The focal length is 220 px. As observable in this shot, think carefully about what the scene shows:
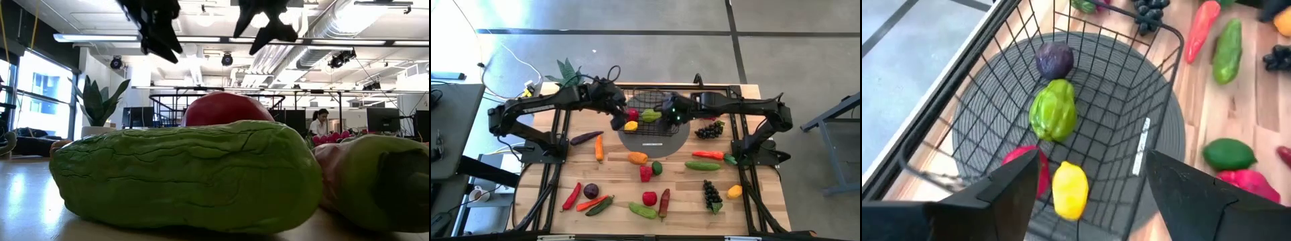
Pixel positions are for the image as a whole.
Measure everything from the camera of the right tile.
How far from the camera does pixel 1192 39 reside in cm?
41.5

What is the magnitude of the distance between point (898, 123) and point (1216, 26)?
1.530 m

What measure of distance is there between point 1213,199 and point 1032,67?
367 millimetres

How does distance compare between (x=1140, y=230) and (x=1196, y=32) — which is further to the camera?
(x=1196, y=32)

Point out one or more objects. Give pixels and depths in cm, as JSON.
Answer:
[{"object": "lemon", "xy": [1070, 191], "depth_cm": 26.5}, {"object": "purple onion", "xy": [1054, 59], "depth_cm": 32.9}, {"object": "green pepper", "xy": [1054, 111], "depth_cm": 28.9}]

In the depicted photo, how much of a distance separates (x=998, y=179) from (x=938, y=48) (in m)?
1.724

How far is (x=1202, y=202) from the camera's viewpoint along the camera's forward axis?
0.068 meters

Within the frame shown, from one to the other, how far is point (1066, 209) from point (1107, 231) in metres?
0.073

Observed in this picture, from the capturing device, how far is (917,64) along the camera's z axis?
54.42 inches

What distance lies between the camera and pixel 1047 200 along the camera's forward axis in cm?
30.1

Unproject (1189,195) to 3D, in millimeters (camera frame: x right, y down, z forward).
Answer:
(38, 25, 74)

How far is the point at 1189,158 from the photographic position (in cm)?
33.6

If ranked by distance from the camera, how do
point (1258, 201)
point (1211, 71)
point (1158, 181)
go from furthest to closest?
point (1211, 71) → point (1158, 181) → point (1258, 201)

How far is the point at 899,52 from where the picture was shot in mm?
1414

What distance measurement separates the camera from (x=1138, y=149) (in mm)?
336

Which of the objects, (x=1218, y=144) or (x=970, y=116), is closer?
(x=1218, y=144)

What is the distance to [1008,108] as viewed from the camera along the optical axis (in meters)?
0.354

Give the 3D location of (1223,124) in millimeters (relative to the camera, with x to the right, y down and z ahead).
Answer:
(245, 4, 361)
